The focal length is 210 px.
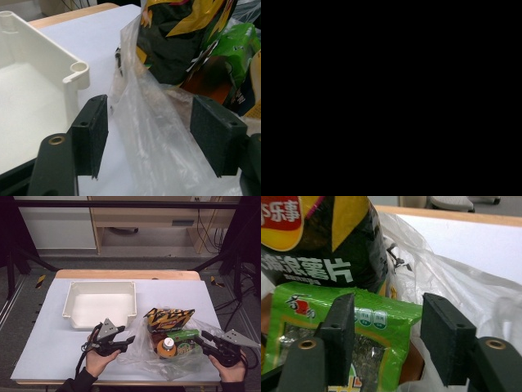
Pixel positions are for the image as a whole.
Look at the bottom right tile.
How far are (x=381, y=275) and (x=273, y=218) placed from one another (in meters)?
0.09

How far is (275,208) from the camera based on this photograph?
0.13m

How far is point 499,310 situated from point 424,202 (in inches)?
77.84

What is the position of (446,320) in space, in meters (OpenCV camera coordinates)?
(0.020, 0.010, 0.080)

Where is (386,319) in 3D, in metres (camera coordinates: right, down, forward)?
(-0.003, 0.017, 0.135)

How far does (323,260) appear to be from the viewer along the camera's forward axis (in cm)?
14.9

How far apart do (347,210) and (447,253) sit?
0.853ft

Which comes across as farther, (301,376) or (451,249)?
(451,249)

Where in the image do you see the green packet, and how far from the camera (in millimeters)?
(308, 325), 139 millimeters

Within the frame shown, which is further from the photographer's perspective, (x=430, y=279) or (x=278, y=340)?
(x=430, y=279)

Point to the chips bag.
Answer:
[308,243]

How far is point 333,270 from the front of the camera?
15.4cm

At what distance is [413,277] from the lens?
304mm

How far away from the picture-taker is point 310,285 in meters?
0.17

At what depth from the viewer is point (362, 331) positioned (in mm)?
132

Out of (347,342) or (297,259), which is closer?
(347,342)

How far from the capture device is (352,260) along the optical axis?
0.481ft

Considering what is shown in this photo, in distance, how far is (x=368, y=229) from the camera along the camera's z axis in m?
0.13

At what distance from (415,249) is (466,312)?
0.478 ft
